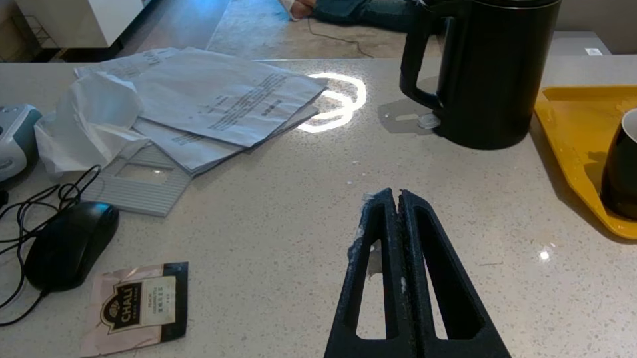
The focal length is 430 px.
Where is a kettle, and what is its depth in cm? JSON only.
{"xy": [499, 12], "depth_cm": 45.4}
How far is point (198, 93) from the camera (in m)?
0.661
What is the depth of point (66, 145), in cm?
54.5
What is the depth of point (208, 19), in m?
2.870
